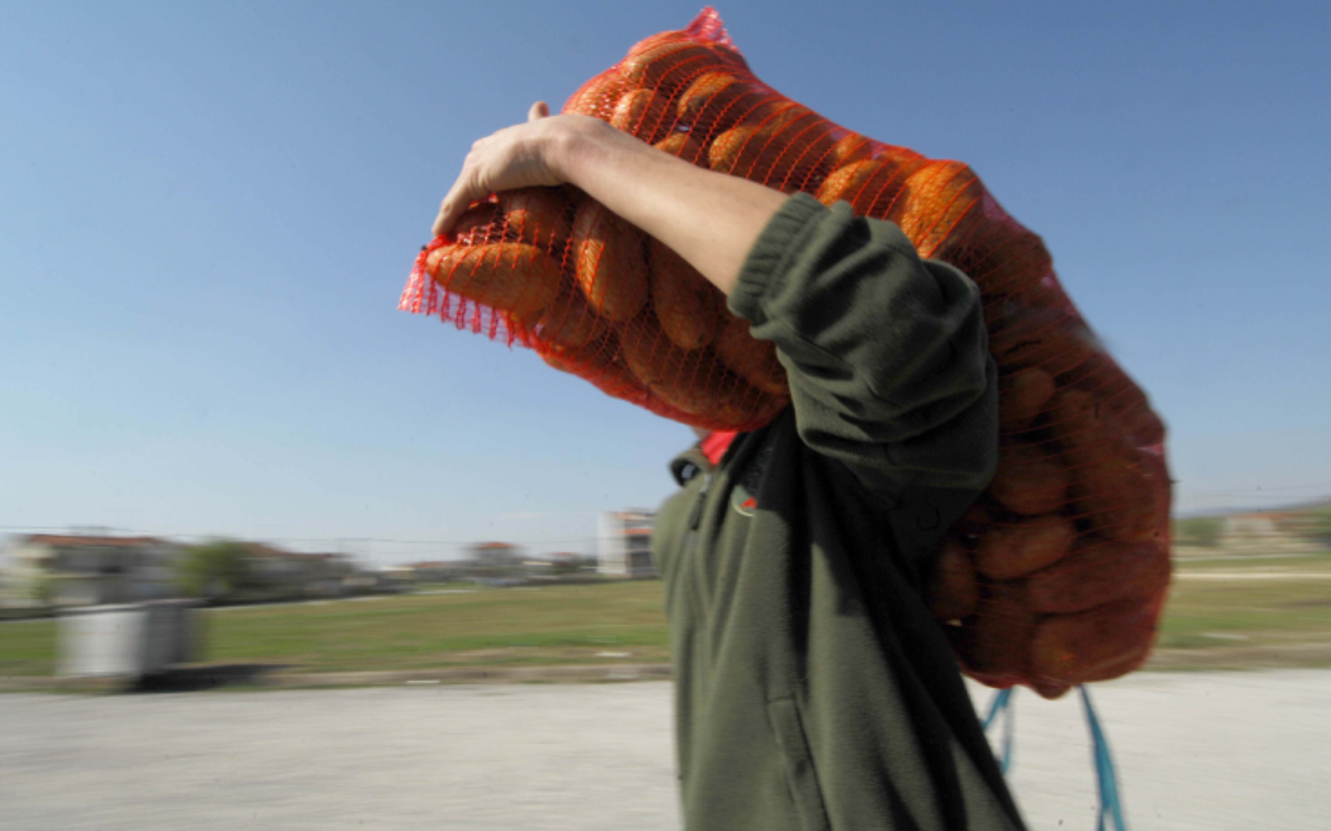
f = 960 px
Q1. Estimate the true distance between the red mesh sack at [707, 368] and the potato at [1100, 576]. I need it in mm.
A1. My estimate is 404 millimeters.

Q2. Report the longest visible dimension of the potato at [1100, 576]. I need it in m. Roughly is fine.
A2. Around 0.13 meters long.

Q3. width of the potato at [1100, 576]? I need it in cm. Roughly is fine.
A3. Looks like 6 centimeters.

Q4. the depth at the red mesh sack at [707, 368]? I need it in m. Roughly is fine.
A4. It's about 0.86 meters away.

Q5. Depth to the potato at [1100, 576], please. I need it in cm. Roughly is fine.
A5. Close to 87 centimeters.

